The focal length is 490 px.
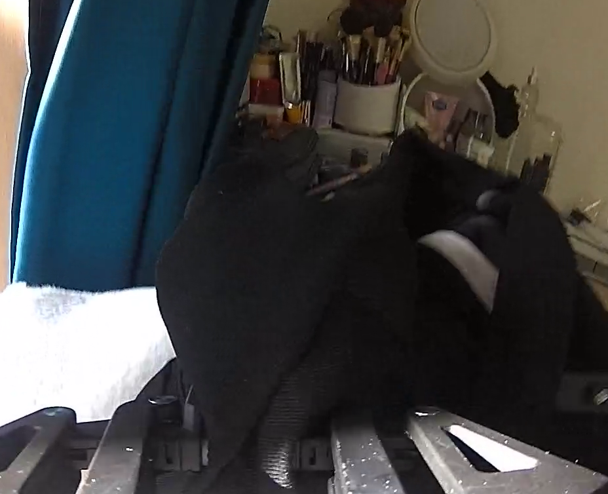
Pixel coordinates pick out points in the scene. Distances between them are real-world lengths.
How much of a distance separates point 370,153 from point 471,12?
1.225ft

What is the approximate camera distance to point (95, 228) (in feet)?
1.664

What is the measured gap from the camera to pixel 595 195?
1.098m

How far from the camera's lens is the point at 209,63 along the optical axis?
50.2cm

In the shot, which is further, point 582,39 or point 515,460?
point 582,39

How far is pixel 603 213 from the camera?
1.114 m

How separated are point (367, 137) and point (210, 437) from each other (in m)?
0.825

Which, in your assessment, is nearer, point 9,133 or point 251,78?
point 9,133

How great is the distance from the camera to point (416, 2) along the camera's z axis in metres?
0.870

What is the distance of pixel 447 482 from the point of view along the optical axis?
0.069 m

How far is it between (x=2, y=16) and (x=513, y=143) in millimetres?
884

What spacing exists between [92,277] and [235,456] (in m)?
0.497

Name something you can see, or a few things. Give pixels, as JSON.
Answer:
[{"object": "white towel", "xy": [54, 346]}, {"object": "black garment", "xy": [303, 287]}]

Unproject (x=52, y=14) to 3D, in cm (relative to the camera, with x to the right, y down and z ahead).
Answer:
(-21.9, -21.3, 36.3)

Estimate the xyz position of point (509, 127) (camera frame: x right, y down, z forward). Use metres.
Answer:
(0.405, -0.231, 0.880)

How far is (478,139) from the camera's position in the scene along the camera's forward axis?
34.69 inches

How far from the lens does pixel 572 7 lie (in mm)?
906

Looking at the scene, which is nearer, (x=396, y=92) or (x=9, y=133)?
(x=9, y=133)
